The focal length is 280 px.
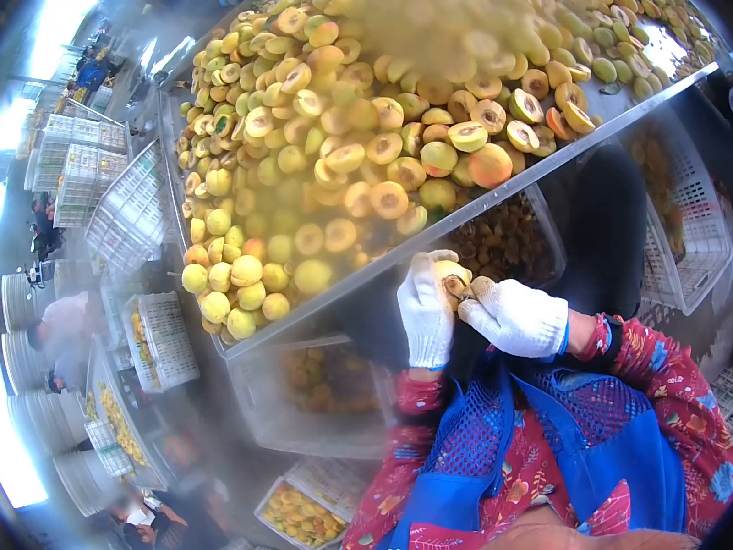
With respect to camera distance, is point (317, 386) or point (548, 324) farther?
point (317, 386)

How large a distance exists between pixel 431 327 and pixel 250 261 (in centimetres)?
38.9

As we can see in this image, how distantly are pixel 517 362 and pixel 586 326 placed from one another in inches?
4.03

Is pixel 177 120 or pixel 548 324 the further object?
pixel 177 120

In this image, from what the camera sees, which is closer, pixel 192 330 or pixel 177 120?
pixel 177 120

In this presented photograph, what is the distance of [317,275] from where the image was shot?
1.689 ft

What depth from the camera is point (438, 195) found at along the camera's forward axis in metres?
0.42

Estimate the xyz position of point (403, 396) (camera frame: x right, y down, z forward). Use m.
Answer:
(0.048, 0.158, 0.339)

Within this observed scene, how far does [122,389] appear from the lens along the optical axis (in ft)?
4.29

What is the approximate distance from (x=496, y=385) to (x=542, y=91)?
50.4 centimetres

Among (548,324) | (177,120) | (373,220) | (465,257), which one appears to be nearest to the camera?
(548,324)

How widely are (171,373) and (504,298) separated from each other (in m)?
1.57

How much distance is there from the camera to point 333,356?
3.304ft

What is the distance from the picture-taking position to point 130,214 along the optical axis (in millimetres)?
665

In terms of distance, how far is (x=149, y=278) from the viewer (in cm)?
149.5

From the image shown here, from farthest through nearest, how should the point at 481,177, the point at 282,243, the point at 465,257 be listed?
the point at 465,257 → the point at 282,243 → the point at 481,177

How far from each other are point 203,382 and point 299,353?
2.703 ft

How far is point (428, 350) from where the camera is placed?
304mm

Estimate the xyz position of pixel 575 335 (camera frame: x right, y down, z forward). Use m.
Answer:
(0.215, 0.062, 0.226)

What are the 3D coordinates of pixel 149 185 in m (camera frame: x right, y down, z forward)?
(-0.794, -0.327, 0.763)

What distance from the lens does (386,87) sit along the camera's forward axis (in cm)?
44.6

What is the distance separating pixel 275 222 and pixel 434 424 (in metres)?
0.48

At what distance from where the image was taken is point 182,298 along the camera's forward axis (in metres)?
1.34
